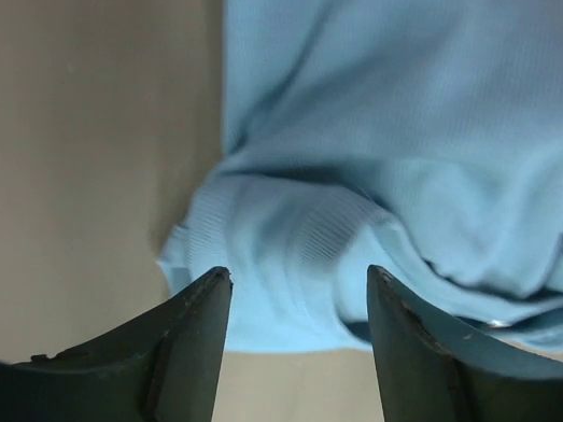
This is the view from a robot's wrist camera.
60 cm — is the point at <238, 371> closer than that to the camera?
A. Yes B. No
A
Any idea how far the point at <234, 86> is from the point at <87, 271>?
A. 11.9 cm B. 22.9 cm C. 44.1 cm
A
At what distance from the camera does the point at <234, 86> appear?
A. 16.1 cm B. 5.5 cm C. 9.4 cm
A
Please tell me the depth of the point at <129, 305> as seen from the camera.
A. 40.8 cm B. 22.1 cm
B
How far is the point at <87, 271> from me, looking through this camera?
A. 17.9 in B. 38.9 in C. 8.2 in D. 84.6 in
C
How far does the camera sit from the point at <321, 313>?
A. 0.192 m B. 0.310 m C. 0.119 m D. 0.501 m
A
